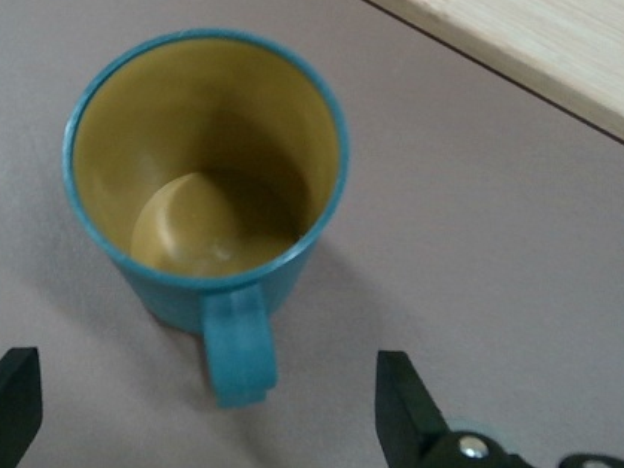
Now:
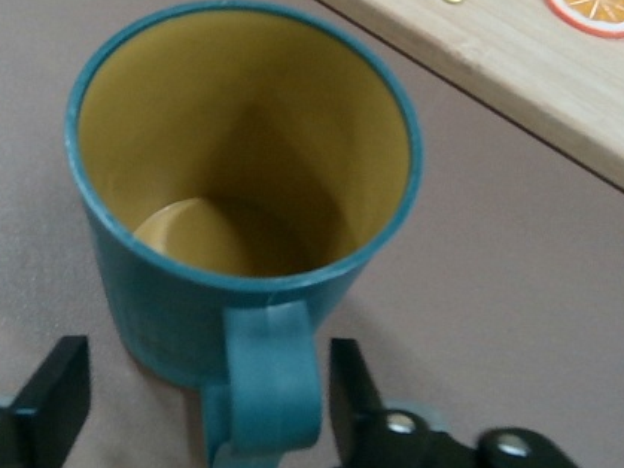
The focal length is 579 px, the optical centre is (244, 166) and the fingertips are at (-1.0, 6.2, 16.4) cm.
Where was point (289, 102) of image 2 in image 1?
[252, 100]
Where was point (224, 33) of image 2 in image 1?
[186, 57]
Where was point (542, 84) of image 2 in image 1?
[505, 25]
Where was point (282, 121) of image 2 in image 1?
[249, 113]
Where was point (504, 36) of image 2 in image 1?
out of view
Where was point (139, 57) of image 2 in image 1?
[119, 88]
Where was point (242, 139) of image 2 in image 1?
[219, 127]
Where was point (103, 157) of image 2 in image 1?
[97, 173]
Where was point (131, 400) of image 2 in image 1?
[154, 346]
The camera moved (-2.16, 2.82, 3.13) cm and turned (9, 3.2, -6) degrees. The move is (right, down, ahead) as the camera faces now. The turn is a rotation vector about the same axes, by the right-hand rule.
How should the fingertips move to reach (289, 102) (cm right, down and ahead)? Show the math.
Same point in image 1: (252, 100)
Lens distortion: small
Without the rotation = (252, 100) rotated by (-9, -3.2, 6) degrees = (222, 191)
Disparity in y = 191 − 102 = 89 px
Pixels from centre = 191 − 166 = 25 px
Depth = (focal length × move down − pixels from centre × move ahead) / disparity = (579 × 2.82 − 25 × 3.13) / 89 = (1632.78 − 78.25) / 89 = 1554.53 / 89 = 17.5 cm
Right of the camera = (x − centre x) × depth / focal length = (289 − 244) × 17.5 / 579 = 1.4 cm
Down from the camera = (y − centre y) × depth / focal length = (102 − 166) × 17.5 / 579 = -1.9 cm
From the fingertips = (right, down, depth) − fingertips = (1.4, -1.9, 17.5) − (-1.0, 6.2, 16.4) = (2.4, -8.1, 1.1) cm
If I closed now, would that point be between the fingertips? no
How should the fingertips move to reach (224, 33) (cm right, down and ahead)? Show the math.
Same point in image 1: (186, 57)
Lens distortion: small
Without the rotation = (186, 57) rotated by (-9, -3.2, 6) degrees = (161, 142)
Disparity in y = 142 − 33 = 109 px
Pixels from centre = 142 − 166 = -24 px
Depth = (focal length × move down − pixels from centre × move ahead) / disparity = (579 × 2.82 − (-24) × 3.13) / 109 = (1632.78 − (-75.12)) / 109 = 1707.9 / 109 = 15.7 cm
Right of the camera = (x − centre x) × depth / focal length = (224 − 244) × 15.7 / 579 = -0.5 cm
Down from the camera = (y − centre y) × depth / focal length = (33 − 166) × 15.7 / 579 = -3.6 cm
From the fingertips = (right, down, depth) − fingertips = (-0.5, -3.6, 15.7) − (-1.0, 6.2, 16.4) = (0.5, -9.8, -0.7) cm
If I closed now, would that point be between the fingertips? no
